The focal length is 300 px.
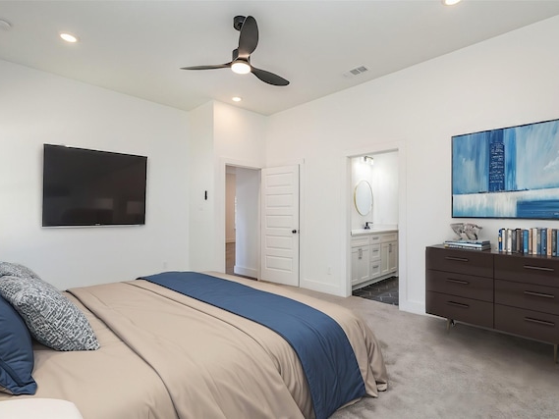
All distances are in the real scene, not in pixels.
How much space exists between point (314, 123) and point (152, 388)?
4240 millimetres

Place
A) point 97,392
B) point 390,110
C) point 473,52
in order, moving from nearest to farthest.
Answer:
point 97,392
point 473,52
point 390,110

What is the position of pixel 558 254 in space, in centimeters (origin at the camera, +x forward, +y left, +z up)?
(249, -237, -38)

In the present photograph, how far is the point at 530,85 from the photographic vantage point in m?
2.79

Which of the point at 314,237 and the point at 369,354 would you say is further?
the point at 314,237

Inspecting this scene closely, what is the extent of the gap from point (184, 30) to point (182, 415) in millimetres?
3117

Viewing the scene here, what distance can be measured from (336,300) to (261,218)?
2.06 metres

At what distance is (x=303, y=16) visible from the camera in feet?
8.84

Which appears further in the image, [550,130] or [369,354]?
[550,130]

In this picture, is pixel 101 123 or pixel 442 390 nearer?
pixel 442 390

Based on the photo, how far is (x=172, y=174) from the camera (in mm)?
5003

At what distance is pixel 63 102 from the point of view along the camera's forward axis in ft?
13.0

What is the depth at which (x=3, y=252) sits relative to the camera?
353cm

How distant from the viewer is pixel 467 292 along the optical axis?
8.97 ft

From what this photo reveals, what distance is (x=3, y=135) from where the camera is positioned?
139 inches

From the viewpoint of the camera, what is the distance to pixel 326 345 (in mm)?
1636

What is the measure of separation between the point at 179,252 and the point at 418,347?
3797 millimetres

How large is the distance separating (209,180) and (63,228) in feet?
6.52

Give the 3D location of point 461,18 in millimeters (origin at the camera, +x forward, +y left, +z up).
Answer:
(2715, -1669, 1758)

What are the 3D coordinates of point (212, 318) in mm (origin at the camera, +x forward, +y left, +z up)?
(1705, 376, -616)

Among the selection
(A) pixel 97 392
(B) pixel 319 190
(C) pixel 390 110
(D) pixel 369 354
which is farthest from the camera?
(B) pixel 319 190

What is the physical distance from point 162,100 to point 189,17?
225cm

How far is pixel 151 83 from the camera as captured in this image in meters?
4.12
